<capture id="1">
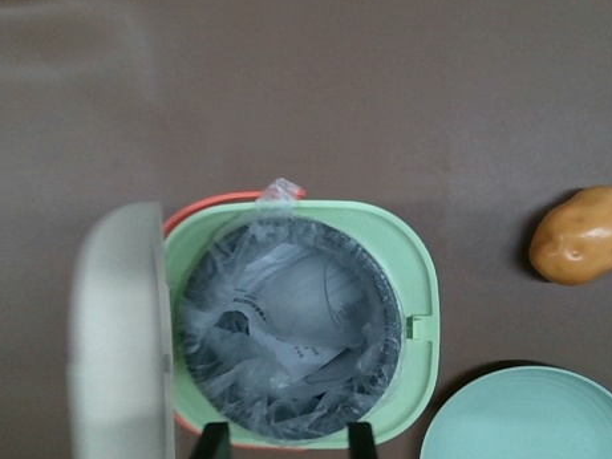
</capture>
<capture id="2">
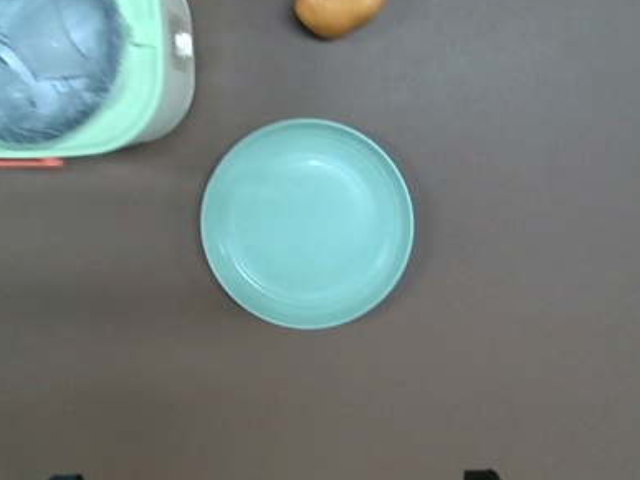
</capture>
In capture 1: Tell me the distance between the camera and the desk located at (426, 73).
About 468 millimeters from the camera.

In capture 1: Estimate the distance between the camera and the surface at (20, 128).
It's roughly 544 millimeters from the lens.

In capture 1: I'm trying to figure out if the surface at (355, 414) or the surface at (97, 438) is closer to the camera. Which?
Should be the surface at (97, 438).

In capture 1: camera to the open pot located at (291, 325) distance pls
The camera is 307 millimeters from the open pot located at (291, 325).

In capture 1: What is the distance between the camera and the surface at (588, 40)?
442 millimeters or so.

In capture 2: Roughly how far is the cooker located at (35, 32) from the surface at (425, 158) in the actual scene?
Somewhere around 347 millimeters.

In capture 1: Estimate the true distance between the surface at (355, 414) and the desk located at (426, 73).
Looks like 314 millimeters.

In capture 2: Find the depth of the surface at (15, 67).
Its depth is about 414 millimeters.

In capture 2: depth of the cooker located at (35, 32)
The camera is 409 millimeters from the cooker located at (35, 32).

